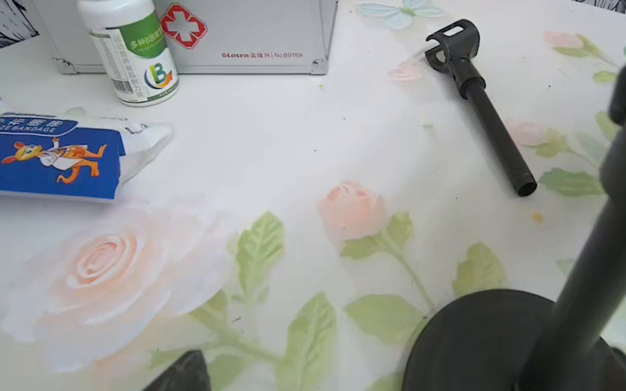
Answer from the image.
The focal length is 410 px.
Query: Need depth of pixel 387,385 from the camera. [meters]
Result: 0.21
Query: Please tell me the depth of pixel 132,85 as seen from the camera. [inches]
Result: 15
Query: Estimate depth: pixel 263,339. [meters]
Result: 0.24
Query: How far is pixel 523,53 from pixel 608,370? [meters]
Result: 0.40
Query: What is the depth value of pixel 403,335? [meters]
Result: 0.23
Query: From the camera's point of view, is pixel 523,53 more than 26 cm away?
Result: yes
